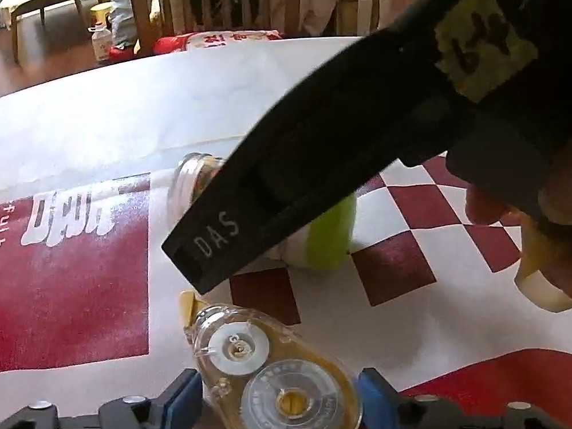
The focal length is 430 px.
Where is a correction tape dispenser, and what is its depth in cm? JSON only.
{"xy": [288, 407], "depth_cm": 14.5}
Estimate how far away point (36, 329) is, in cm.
18.5
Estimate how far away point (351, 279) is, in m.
0.200
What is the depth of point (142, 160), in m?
0.270
